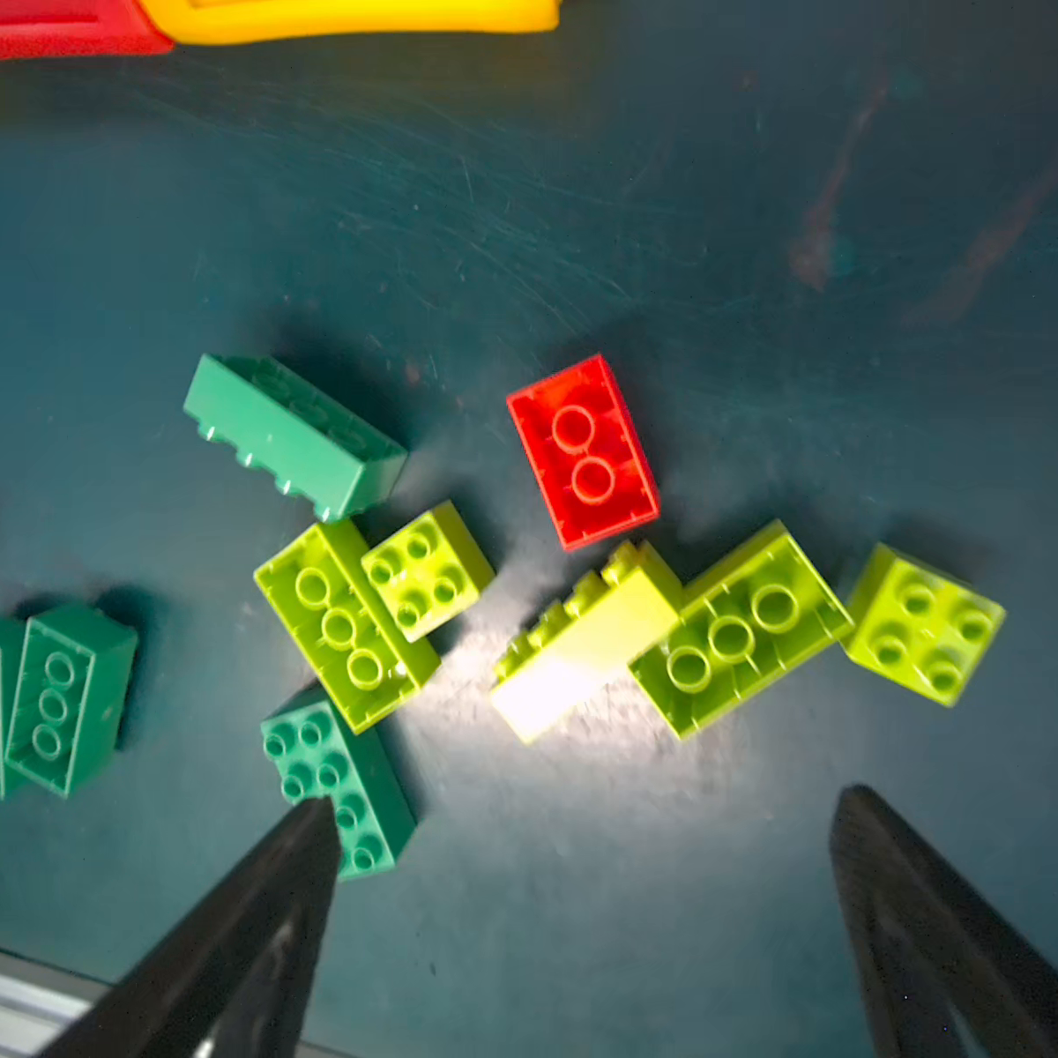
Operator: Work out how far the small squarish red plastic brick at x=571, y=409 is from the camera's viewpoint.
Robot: 17.7 cm
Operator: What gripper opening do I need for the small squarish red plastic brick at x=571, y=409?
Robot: 3.2 cm
